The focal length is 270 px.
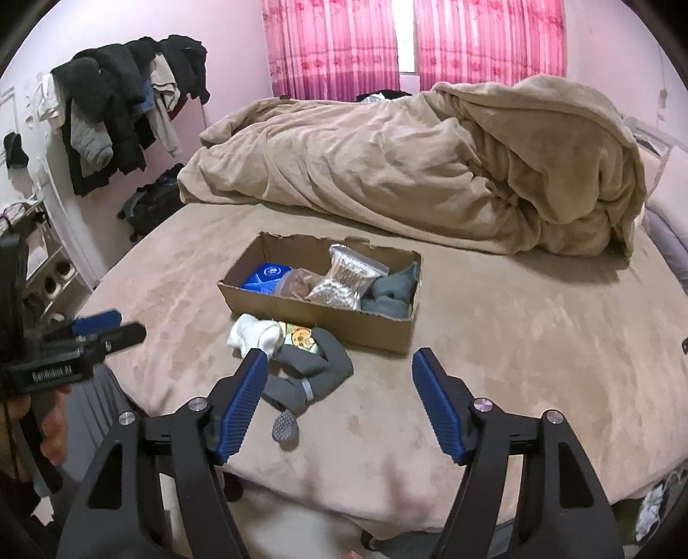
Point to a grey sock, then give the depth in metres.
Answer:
[391,293], 0.321 metres

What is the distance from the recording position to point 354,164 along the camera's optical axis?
1.560ft

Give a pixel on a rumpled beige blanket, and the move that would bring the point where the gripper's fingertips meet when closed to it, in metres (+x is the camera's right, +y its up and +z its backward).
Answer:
(409, 164), offset (0.120, 0.242, -0.291)

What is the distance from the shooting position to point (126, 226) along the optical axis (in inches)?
52.75

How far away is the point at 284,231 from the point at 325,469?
438 millimetres

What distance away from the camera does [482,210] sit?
1.395 ft

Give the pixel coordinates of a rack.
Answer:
(121,99)

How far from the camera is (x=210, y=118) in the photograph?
5.501 feet

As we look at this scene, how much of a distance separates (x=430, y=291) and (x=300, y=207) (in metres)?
0.369

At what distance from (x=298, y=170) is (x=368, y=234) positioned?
0.211 meters

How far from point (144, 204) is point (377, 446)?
1.655 m

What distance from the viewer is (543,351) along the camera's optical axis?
0.281 m

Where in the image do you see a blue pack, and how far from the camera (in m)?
(267,275), 0.390 m

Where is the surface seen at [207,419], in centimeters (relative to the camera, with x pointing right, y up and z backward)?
(-4.1, -4.2, -6.6)

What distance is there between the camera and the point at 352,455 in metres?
0.232

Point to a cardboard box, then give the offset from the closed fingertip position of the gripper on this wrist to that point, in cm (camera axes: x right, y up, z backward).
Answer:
(310, 314), offset (-3.5, -0.1, -17.0)

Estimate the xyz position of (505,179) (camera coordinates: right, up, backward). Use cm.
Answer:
(32.0, 19.9, -41.4)

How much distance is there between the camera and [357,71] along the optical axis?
200.3 cm

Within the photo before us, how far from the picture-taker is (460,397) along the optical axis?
7.9 centimetres

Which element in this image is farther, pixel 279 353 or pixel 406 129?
pixel 406 129

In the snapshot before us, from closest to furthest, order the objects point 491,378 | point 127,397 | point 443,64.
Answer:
point 491,378
point 127,397
point 443,64

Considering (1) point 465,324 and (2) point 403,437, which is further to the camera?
(1) point 465,324

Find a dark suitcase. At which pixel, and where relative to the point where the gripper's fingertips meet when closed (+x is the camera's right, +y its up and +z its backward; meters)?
(151, 207), offset (-1.069, 0.459, -1.047)
